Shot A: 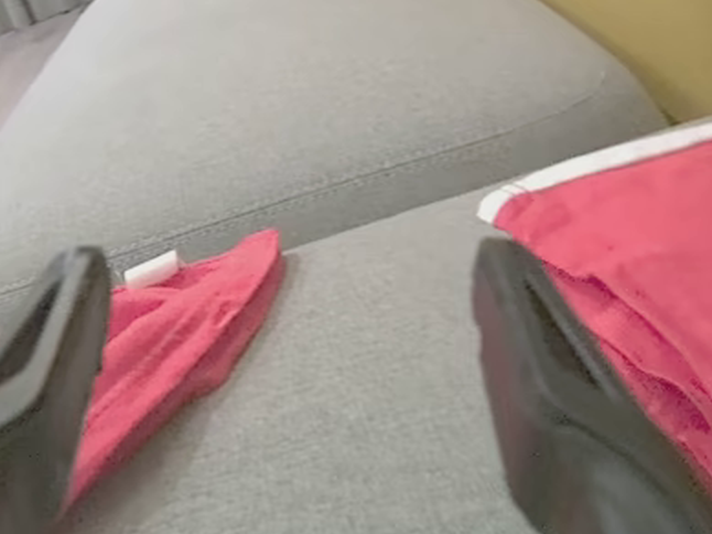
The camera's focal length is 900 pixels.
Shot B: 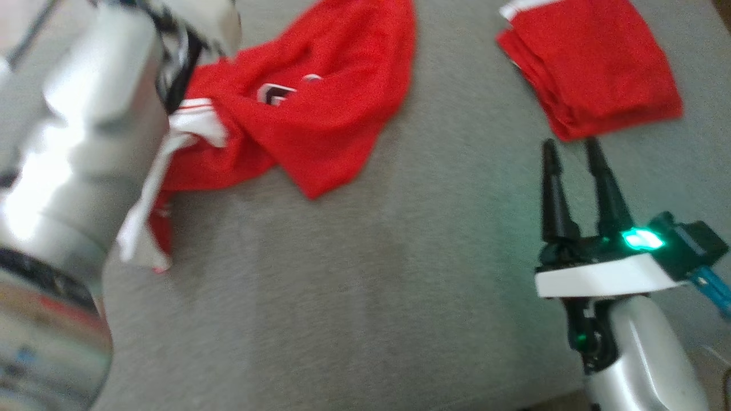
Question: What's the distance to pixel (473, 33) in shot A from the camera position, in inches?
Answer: 26.7 in.

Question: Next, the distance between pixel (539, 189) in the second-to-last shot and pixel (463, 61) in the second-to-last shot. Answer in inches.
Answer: 13.4 in.

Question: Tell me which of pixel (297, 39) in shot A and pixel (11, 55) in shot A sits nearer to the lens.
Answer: Pixel (297, 39) in shot A.

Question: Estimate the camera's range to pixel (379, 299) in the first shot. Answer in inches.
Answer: 14.1 in.

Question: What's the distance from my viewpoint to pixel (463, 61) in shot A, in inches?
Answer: 25.0 in.

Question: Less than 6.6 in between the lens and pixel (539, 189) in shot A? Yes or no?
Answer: No.

